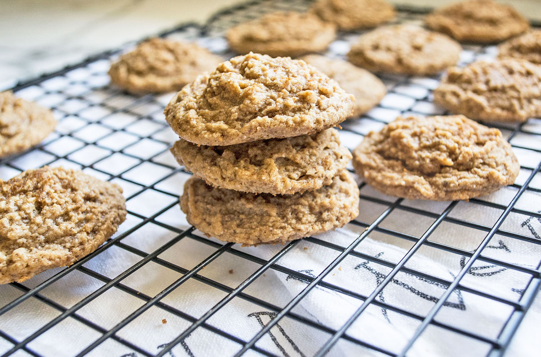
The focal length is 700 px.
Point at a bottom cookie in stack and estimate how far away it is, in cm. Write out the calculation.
Location: (268, 188)
Edges: (184, 190), (356, 185)
Span in pixels = sqrt((356 - 184)^2 + (190 - 185)^2) = 172 px
Actual span: about 6.6 cm
Distance = focal length * actual span / span in pixels = 700 * 6.6 / 172 = 26.9 cm
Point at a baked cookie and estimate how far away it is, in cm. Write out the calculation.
Location: (256, 101)
Edges: (165, 111), (350, 95)
Span in pixels = sqrt((350 - 165)^2 + (111 - 95)^2) = 186 px
Actual span: about 6.9 cm
Distance = focal length * actual span / span in pixels = 700 * 6.9 / 186 = 26.0 cm
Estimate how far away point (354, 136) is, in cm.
35.5
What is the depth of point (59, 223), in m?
0.27
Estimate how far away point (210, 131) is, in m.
0.26
